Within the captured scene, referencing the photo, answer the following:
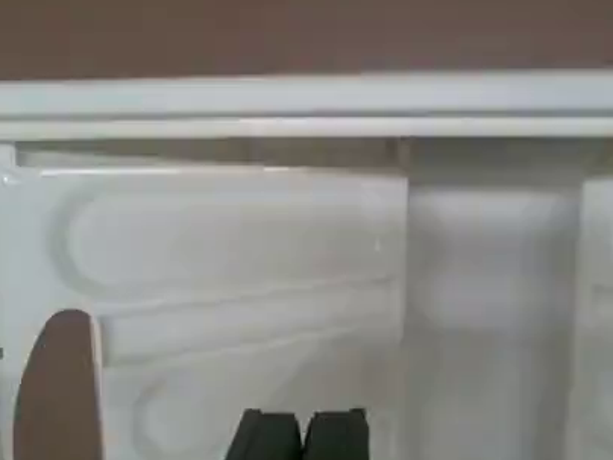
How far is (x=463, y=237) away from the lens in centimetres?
35.5

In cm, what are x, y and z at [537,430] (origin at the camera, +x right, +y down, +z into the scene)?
(14.8, 12.8, 36.1)

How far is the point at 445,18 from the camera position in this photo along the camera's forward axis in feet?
1.20

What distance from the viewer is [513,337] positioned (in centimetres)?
35.7

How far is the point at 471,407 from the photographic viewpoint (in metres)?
0.37

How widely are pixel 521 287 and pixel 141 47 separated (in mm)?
300

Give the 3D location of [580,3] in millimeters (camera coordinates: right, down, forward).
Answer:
(166, -137, 350)

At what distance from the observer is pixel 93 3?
1.368 feet

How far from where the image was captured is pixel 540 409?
359mm

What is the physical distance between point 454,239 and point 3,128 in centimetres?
25.1

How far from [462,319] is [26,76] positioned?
0.34 metres

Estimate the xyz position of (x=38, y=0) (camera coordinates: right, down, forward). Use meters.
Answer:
(-0.184, -0.158, 0.421)

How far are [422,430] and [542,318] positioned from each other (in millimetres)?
106

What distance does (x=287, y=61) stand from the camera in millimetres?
395

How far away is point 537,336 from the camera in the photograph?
0.35 m

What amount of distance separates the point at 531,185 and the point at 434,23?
4.68 inches

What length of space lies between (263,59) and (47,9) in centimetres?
15.6

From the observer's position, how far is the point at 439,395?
370 mm
